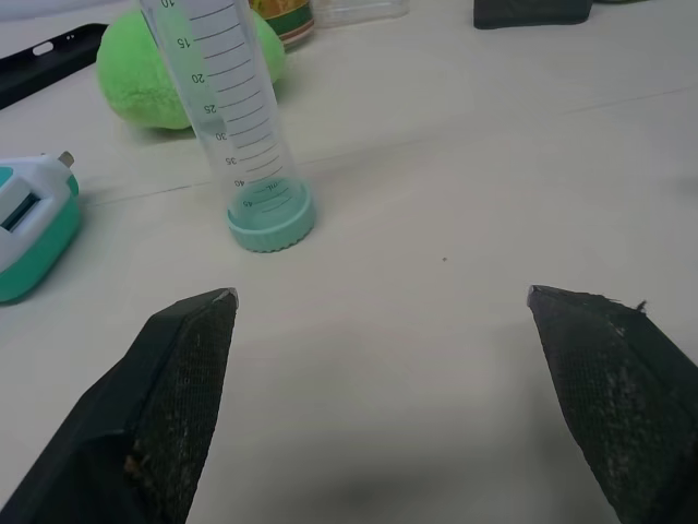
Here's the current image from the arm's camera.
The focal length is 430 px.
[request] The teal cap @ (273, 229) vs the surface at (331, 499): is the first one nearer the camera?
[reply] no
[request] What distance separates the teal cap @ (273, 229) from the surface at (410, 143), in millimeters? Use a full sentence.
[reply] Measured in 3D, the distance from the teal cap @ (273, 229) to the surface at (410, 143) is 90 mm.
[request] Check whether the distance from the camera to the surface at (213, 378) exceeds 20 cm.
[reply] no
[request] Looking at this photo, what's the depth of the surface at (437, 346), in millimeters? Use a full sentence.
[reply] Looking through the camera, the surface at (437, 346) is about 125 mm away.
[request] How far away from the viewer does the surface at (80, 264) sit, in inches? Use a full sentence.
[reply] The z-distance from the camera to the surface at (80, 264) is 7.7 in.
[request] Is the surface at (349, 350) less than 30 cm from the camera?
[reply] yes
